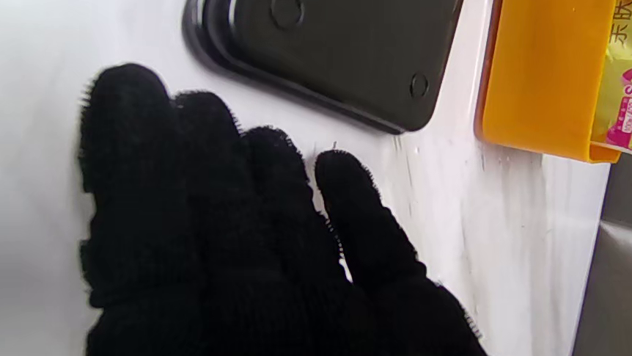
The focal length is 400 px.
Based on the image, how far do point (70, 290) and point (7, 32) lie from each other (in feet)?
0.23

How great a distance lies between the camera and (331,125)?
0.17 m

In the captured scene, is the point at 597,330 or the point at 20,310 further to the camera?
the point at 597,330

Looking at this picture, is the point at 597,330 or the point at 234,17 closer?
the point at 234,17

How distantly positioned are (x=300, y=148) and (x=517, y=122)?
13.8 centimetres

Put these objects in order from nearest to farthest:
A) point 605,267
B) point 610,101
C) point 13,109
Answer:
1. point 13,109
2. point 610,101
3. point 605,267

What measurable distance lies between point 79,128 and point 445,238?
0.671 ft

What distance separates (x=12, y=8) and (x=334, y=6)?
0.285 ft

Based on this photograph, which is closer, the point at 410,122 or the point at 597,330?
the point at 410,122

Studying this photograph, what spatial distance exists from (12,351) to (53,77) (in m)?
0.07

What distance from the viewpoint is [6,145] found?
0.10 metres

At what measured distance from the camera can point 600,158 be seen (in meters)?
0.22

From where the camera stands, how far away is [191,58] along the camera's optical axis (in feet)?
0.41

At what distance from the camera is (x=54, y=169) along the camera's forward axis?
0.361 ft

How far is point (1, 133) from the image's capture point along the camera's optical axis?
3.99 inches

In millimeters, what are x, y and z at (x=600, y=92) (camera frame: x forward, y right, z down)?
(196, 149, -45)

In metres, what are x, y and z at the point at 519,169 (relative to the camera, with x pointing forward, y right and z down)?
(0.299, 0.158, -0.007)

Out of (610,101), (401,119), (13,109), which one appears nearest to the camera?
(13,109)

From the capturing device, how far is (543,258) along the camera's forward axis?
37.9 centimetres

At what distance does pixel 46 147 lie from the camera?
0.353ft

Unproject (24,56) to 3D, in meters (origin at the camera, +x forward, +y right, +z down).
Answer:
(0.100, -0.070, -0.030)

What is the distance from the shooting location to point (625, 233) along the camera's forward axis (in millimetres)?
481

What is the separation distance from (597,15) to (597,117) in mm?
53
